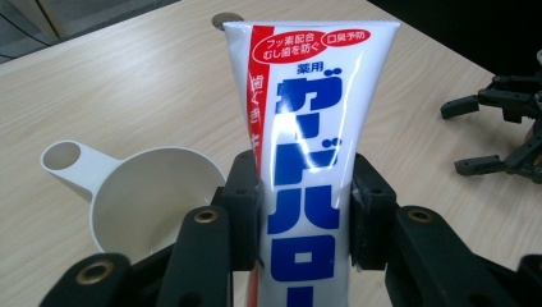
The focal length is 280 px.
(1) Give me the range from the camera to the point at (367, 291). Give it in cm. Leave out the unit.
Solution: 23.7
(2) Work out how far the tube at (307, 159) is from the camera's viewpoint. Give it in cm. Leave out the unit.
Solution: 8.2
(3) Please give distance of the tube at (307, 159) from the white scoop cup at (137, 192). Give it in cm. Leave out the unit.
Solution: 14.7
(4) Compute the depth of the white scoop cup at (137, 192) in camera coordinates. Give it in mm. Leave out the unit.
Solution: 186
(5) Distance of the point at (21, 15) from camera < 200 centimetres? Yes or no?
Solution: yes
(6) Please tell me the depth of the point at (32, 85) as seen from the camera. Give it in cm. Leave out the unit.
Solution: 30.4
